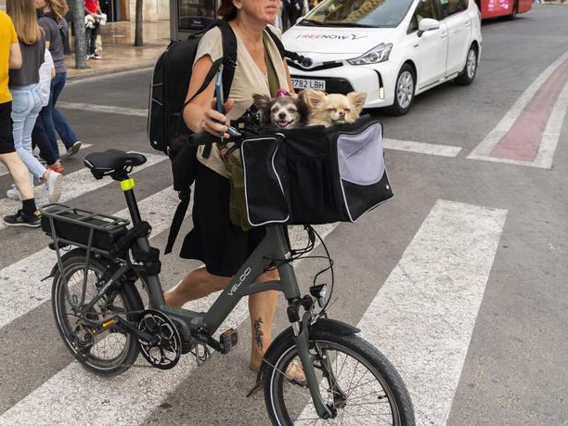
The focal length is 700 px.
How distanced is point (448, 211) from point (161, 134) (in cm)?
349

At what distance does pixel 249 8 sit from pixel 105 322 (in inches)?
60.2

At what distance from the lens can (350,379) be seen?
2661mm

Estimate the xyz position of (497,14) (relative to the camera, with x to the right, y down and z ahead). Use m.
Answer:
(8.40, -7.81, 27.94)

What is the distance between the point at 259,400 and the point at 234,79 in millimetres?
1458

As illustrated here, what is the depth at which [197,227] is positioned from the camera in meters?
3.05

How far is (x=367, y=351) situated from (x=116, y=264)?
120 cm

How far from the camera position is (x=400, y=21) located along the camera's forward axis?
378 inches

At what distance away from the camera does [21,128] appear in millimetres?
5809

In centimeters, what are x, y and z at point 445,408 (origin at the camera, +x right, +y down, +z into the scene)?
(73, 88, 320)

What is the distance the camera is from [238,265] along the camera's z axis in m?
2.97

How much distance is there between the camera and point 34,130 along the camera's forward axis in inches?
256

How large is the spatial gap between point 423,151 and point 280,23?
13.6m

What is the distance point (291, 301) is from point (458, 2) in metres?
9.96

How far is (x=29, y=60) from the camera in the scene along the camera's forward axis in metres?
5.63

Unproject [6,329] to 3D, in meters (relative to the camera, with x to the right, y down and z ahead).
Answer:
(-1.53, 0.64, 3.81)

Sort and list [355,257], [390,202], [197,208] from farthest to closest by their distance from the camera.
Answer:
[390,202] > [355,257] > [197,208]

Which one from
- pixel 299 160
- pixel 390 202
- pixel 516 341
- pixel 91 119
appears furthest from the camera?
pixel 91 119

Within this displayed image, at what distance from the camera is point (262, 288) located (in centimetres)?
280

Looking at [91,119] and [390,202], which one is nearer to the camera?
[390,202]

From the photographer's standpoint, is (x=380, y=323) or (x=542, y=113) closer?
(x=380, y=323)

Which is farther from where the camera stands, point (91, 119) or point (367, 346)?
point (91, 119)

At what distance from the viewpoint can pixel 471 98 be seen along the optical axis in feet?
35.8
